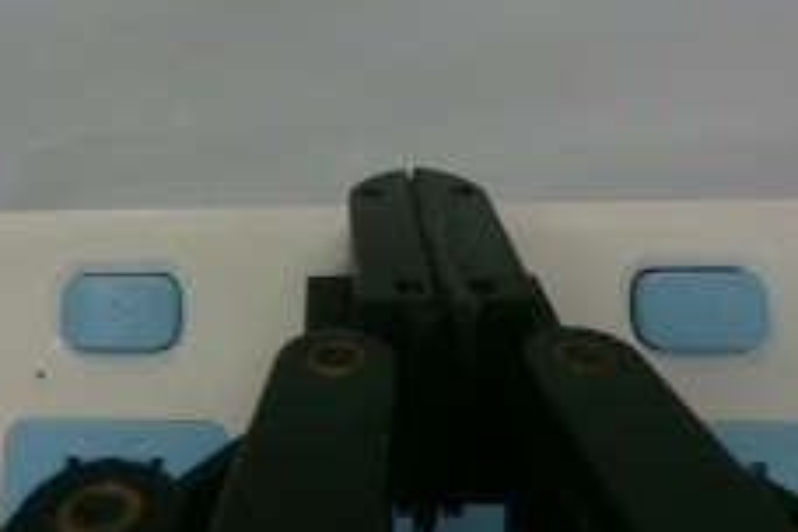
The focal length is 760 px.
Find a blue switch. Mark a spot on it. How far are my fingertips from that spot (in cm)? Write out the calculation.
Where the fingertips would meet: at (415, 232), depth ≈ 11.4 cm
Blue switch: at (120, 309), depth ≈ 11.4 cm
Ahead = object depth - fingertip depth = 11.4 - 11.4 = 0.0 cm
Right of the fingertips ≈ -4.4 cm
Down from the fingertips ≈ 1.2 cm
Total distance = sqrt(ahead^2 + right^2 + down^2) = sqrt(0.0^2 + (-4.4)^2 + 1.2^2) = 4.6 cm
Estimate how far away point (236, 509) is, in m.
0.053
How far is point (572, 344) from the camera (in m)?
0.074
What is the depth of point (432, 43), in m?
0.149
